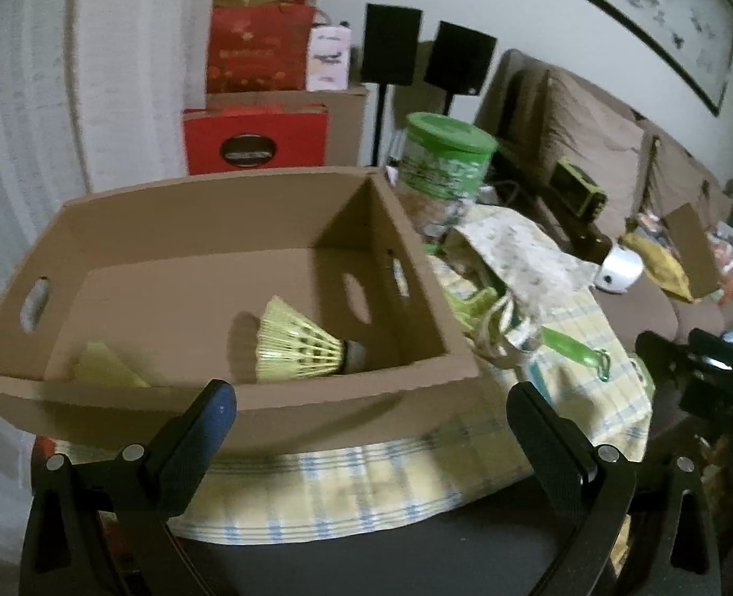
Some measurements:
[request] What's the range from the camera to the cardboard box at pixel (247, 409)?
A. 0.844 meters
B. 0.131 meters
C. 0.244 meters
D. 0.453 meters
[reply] B
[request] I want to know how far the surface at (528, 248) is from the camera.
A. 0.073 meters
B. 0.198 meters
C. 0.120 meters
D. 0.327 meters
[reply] D
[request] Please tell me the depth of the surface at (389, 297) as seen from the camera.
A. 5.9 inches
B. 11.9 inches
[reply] B
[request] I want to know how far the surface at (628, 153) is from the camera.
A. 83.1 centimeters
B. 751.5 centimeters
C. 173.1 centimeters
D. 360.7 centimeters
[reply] A
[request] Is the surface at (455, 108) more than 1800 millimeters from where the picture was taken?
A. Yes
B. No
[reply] B
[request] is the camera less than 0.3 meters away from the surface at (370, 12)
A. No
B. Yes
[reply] A
